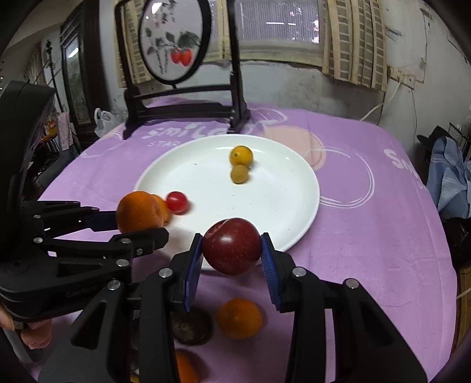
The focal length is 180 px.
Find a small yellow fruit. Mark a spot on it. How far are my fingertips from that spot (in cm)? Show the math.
Where the fingertips would meet: at (235, 242), depth: about 12.9 cm
Small yellow fruit: at (239, 174), depth: about 26.1 cm
Forward = object depth - fingertip depth = 26.1 - 12.9 = 13.2 cm
Right of the fingertips: about 0.7 cm
Down from the fingertips: about -6.2 cm
Total distance = sqrt(forward^2 + right^2 + down^2) = sqrt(13.2^2 + 0.7^2 + (-6.2)^2) = 14.6 cm
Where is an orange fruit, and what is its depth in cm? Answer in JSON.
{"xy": [239, 317], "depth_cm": 12.1}
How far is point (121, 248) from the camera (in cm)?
8.6
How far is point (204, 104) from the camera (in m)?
0.415
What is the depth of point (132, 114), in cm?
46.6
